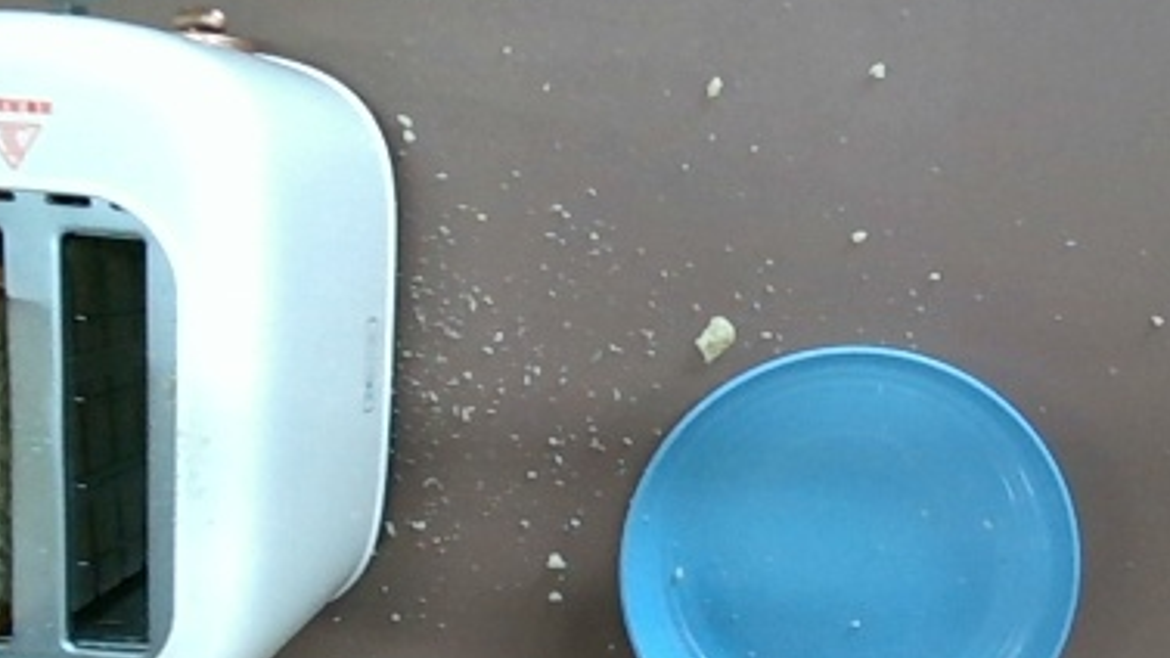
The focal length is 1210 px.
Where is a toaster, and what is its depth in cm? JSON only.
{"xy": [178, 197], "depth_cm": 34.5}
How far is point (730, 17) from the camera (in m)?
0.496
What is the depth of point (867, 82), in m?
0.503
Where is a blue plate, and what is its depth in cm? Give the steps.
Pixel: (848, 569)
Edge pixels: (622, 567), (1078, 567)
Apparent size = 1078 - 622 = 456 px
Actual size ≈ 19.8 cm
Depth = focal length × actual size / apparent size = 1210 × 19.8 / 456 = 52.5 cm
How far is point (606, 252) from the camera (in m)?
0.512
